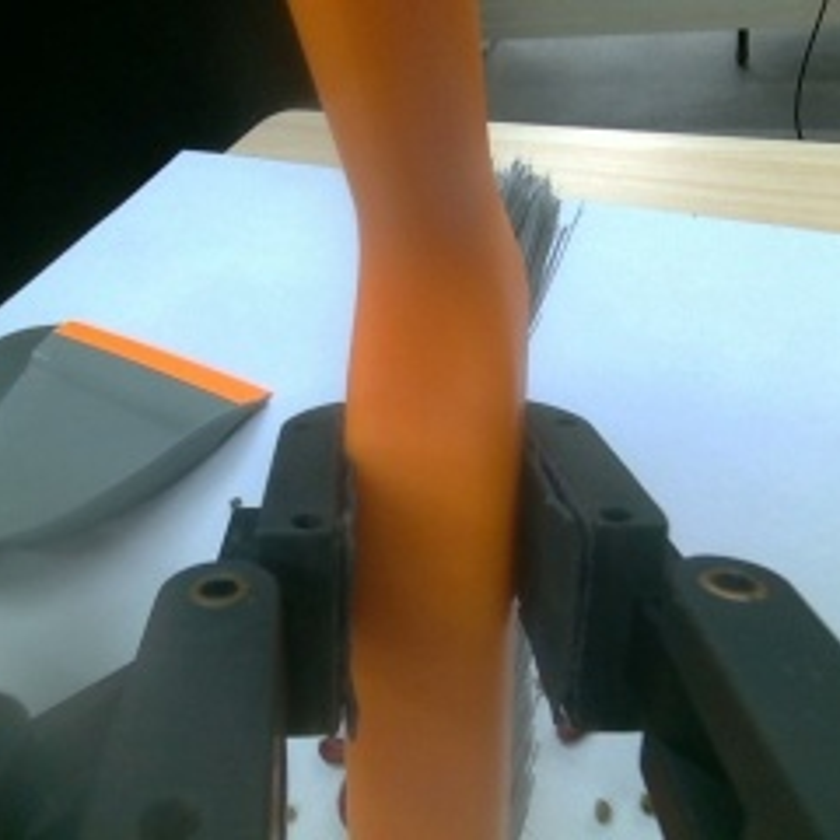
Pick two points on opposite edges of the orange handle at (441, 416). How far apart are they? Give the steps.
Actual size ≈ 2.0 cm
Opposite edges: (349, 423), (520, 411)
Size in pixels = √((520 − 349)² + (423 − 411)²) = 171 px
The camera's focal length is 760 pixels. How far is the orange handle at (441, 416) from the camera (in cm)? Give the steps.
Depth = focal length × actual size / size in pixels = 760 × 2.0 / 171 = 8.9 cm
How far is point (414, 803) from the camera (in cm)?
9.0
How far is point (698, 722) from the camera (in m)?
0.063
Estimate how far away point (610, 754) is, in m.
0.220
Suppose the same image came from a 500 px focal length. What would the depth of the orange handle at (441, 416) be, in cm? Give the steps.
Depth = focal length × actual size / size in pixels = 500 × 2.0 / 171 = 5.8 cm
